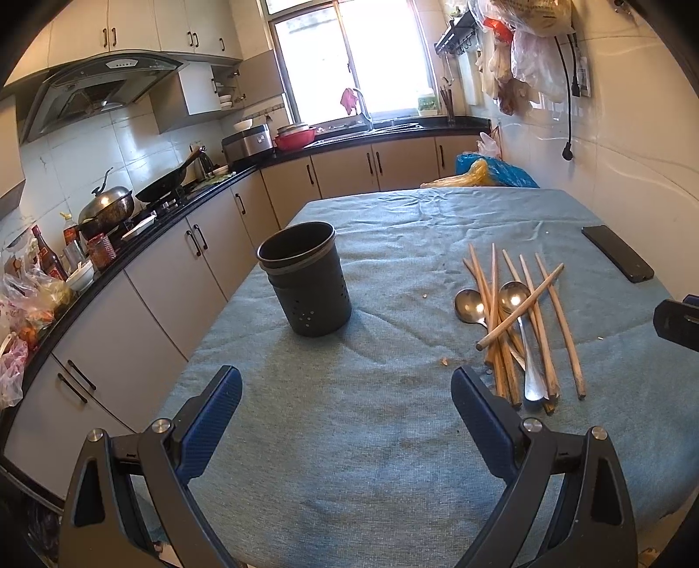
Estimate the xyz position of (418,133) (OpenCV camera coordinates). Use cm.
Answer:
(39.7, -89.0, 126.9)

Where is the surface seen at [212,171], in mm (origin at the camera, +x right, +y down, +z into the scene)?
(-918, -820, 1522)

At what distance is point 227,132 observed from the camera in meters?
1.867

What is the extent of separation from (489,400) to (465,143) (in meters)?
1.583

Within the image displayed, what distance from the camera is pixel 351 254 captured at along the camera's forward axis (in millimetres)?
418

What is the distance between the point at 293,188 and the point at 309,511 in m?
1.709

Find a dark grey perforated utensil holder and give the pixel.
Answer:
(305,279)

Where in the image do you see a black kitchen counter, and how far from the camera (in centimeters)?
[130, 244], 71.7 centimeters

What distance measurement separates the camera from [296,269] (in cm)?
23.6

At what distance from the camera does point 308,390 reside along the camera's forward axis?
233 mm

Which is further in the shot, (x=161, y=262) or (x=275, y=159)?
(x=275, y=159)

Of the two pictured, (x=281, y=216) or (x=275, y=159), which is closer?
(x=275, y=159)

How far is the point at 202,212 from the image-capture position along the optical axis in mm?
1069

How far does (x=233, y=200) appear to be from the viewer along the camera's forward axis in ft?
4.253

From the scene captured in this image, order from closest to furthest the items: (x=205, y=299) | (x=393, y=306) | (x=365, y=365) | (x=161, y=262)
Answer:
(x=365, y=365) < (x=393, y=306) < (x=161, y=262) < (x=205, y=299)

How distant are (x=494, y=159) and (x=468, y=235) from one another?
0.721 meters

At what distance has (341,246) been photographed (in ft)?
1.449

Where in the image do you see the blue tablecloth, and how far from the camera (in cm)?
(349,414), 20.7 cm

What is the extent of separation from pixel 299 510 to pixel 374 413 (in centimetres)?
10.0

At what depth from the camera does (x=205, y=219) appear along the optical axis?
3.585 ft
